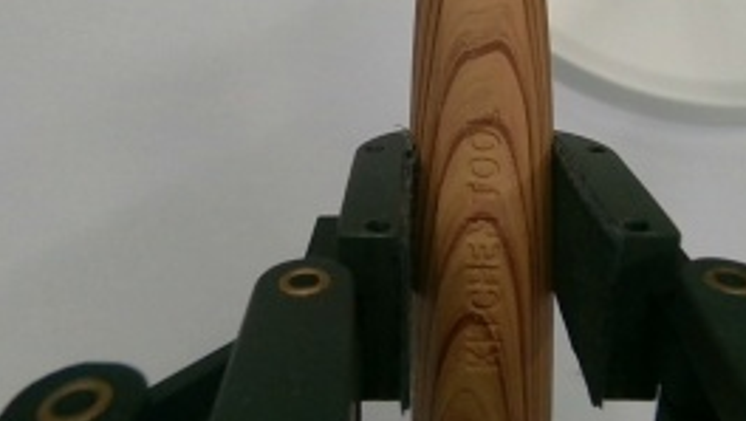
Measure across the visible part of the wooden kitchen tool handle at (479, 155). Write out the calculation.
Physical size: about 2.0 cm
Opposite edges: (419, 155), (549, 155)
Size in pixels = 549 - 419 = 130 px
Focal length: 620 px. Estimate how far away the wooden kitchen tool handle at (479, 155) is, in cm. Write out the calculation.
Depth = focal length * physical size / size in pixels = 620 * 2.0 / 130 = 9.5 cm
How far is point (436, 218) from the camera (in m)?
0.09
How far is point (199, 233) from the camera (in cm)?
19.7
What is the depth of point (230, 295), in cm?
18.8
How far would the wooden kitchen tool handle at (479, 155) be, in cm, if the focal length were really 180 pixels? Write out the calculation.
Depth = focal length * physical size / size in pixels = 180 * 2.0 / 130 = 2.8 cm
